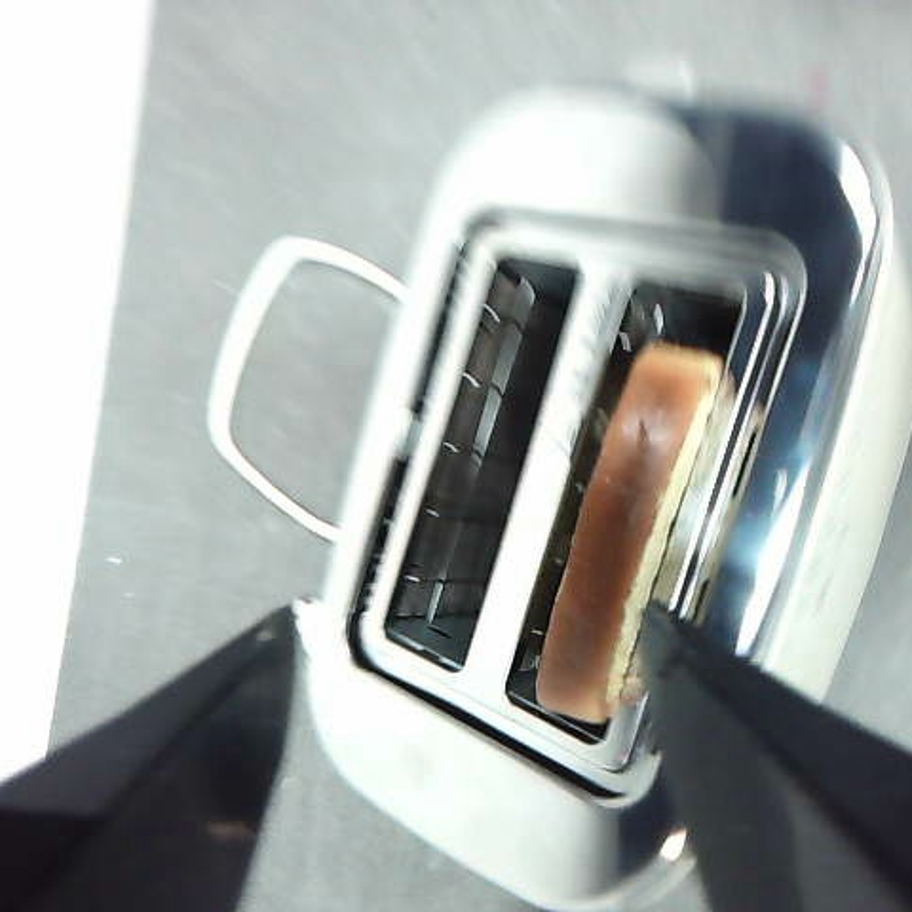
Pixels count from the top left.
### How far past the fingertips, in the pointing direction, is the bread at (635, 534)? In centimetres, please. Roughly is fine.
about 10 cm

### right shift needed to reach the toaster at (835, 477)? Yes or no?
yes

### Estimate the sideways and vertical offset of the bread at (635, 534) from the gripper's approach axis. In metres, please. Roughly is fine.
right 0.05 m; down 0.03 m

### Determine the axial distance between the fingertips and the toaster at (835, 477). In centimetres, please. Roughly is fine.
about 13 cm

